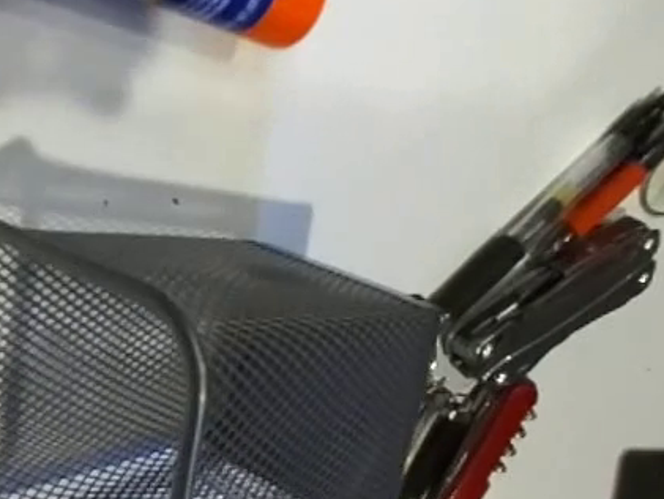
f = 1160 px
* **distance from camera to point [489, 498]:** 19.2 inches
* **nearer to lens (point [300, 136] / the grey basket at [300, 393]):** The grey basket at [300, 393]
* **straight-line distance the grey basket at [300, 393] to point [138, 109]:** 3.7 inches
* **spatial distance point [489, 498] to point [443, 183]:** 5.9 inches
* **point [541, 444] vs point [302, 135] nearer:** Point [302, 135]
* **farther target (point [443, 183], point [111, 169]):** Point [443, 183]
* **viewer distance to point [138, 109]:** 12.4 inches
